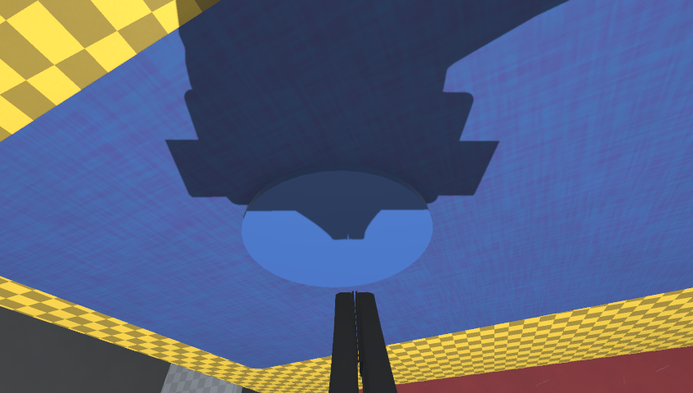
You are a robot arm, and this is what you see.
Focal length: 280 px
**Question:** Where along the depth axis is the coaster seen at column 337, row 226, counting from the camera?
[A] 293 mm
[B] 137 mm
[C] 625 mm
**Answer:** [B]

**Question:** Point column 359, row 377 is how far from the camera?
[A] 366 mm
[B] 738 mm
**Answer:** [A]

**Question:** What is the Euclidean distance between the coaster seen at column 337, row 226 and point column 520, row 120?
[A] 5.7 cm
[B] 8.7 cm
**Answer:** [B]

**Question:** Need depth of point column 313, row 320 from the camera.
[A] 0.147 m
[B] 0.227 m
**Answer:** [B]

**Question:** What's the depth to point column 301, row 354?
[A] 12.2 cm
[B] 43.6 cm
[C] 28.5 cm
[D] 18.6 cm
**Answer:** [C]

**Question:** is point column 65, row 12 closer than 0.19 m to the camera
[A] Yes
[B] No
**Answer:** [A]

